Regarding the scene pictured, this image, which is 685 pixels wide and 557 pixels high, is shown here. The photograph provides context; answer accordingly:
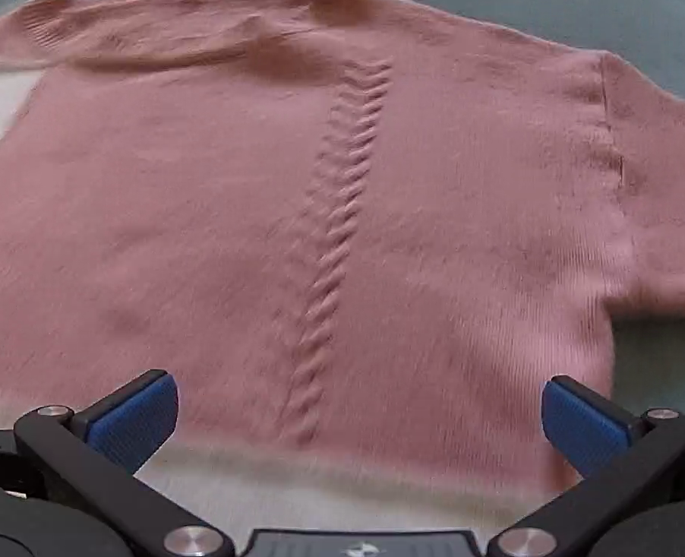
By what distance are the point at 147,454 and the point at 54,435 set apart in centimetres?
3.0

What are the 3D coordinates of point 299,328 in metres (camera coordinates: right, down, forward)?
(-0.014, 0.017, 0.187)

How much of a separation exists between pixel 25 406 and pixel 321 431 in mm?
103

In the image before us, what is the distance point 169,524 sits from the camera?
2.55 inches

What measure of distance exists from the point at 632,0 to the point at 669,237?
0.757 feet

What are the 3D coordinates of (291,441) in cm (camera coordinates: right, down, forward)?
(-1.5, 4.9, 16.7)

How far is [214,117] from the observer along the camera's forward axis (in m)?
0.248

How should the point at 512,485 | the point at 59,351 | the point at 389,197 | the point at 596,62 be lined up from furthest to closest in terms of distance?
1. the point at 596,62
2. the point at 389,197
3. the point at 59,351
4. the point at 512,485

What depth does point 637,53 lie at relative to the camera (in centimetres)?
28.8

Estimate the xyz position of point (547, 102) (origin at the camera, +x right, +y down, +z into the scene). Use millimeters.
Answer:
(96, -82, 246)

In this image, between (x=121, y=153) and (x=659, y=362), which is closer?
(x=659, y=362)

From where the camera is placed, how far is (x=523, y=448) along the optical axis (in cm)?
16.1

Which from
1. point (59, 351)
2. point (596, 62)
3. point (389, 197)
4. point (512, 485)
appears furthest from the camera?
point (596, 62)

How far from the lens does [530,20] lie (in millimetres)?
301

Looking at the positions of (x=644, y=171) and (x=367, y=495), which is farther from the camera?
(x=644, y=171)

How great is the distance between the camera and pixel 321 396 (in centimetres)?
17.4

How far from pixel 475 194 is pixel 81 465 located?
17.8 cm

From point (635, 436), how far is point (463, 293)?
108mm

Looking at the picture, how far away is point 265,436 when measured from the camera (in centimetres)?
16.7

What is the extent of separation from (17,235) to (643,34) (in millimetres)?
368

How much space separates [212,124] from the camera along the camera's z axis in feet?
0.806

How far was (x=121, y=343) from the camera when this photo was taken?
0.606 ft

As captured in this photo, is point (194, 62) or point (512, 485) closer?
point (512, 485)
